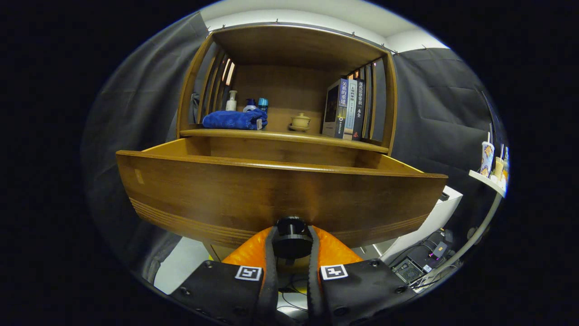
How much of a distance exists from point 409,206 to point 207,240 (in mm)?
298

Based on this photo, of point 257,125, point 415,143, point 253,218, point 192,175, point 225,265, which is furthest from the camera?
point 415,143

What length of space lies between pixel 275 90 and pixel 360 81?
38.4cm

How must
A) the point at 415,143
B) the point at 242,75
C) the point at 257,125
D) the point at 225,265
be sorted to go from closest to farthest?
the point at 225,265 → the point at 257,125 → the point at 242,75 → the point at 415,143

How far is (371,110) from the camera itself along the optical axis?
0.411 metres

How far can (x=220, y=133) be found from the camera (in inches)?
11.91

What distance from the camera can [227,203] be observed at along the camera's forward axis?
139 mm

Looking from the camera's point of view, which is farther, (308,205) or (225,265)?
(308,205)

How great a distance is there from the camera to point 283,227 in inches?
5.40

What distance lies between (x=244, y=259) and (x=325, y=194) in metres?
0.098

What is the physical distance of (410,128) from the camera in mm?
1018

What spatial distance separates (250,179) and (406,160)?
1.524 meters

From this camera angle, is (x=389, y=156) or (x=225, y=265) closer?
(x=225, y=265)

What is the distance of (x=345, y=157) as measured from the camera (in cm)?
45.6

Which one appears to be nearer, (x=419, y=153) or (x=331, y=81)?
(x=331, y=81)

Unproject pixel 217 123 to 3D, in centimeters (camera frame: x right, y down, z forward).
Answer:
(-22.7, -15.7, 39.0)

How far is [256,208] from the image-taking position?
0.467 ft

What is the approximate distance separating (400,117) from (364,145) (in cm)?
111.8

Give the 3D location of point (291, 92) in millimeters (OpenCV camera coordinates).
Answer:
(-1, -407, 606)

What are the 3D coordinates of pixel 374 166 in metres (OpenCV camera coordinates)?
(0.228, -0.007, 0.366)

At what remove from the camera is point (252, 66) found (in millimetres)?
537

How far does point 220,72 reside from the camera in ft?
1.353

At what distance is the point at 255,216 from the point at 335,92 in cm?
52.1
